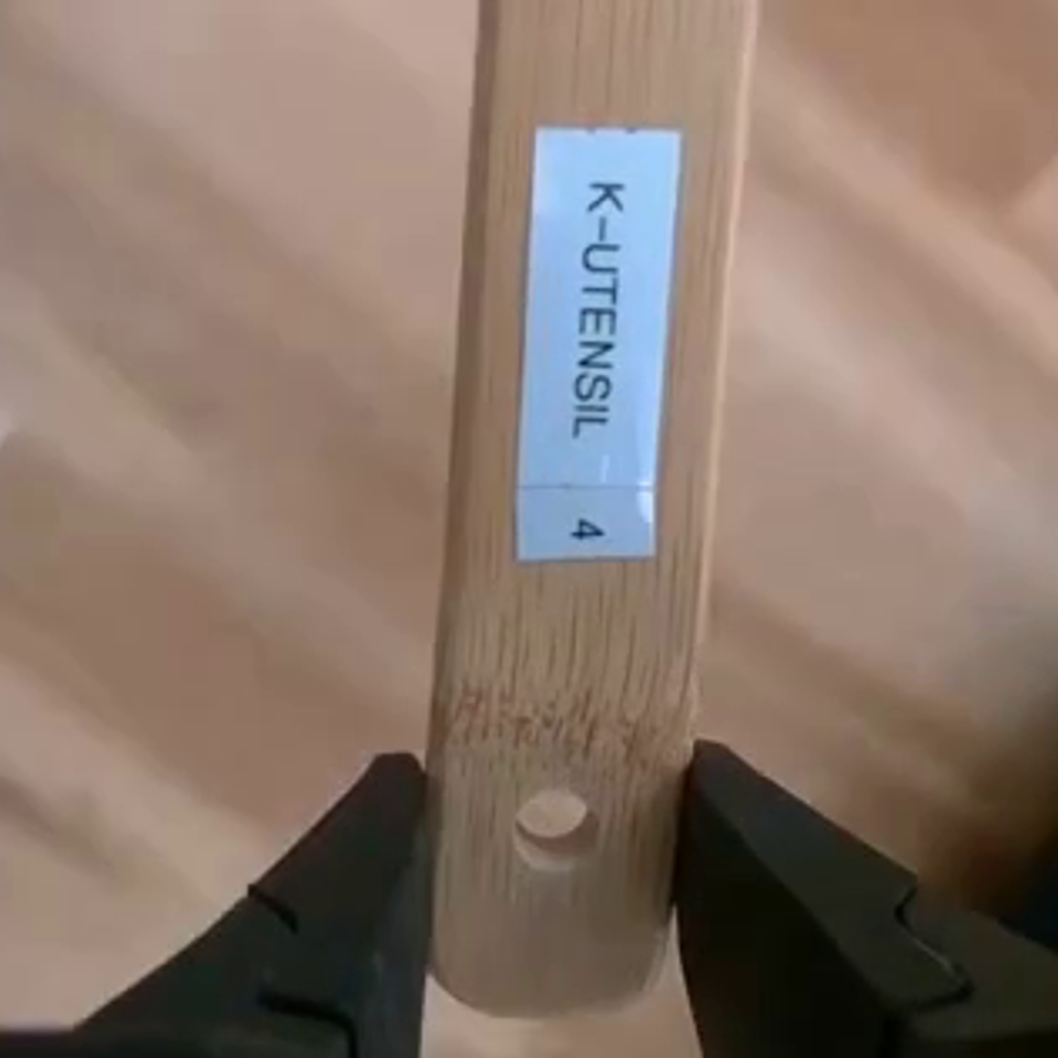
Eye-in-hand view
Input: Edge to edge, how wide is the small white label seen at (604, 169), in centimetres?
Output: 1.2 cm
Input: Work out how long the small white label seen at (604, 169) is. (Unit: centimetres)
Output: 3.5 cm
